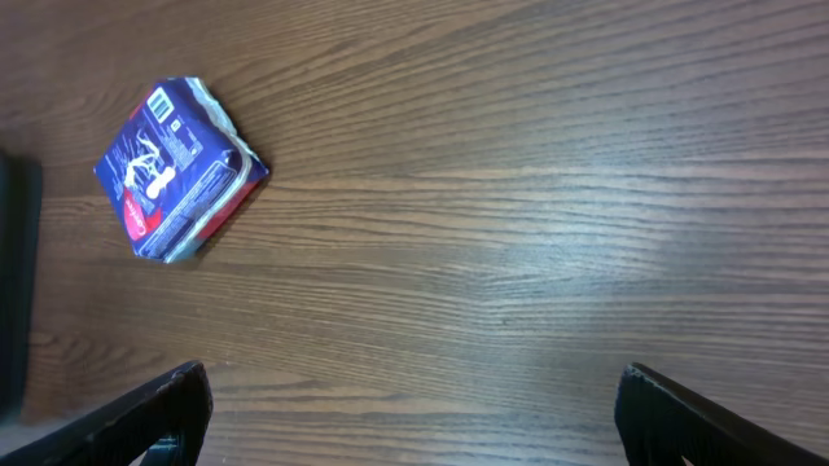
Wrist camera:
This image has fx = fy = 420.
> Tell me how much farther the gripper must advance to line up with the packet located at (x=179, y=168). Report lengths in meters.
Approx. 0.26 m.
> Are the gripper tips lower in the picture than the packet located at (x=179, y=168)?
Yes.
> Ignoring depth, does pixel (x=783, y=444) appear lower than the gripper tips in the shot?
Yes.
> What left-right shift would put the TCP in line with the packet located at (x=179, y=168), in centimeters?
Left by 19 cm.
